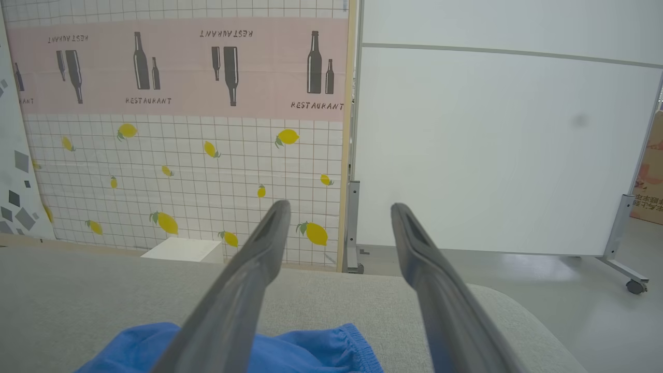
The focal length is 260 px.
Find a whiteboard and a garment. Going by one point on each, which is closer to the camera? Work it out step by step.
Whiteboard: at (500, 135), depth ≈ 95.7 cm
Garment: at (304, 351), depth ≈ 25.2 cm
Comparison: 25.2 < 95.7
Closer to the camera: garment
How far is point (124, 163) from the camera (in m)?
0.94
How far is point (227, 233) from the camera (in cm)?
97.5
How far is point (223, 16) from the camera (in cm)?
78.6
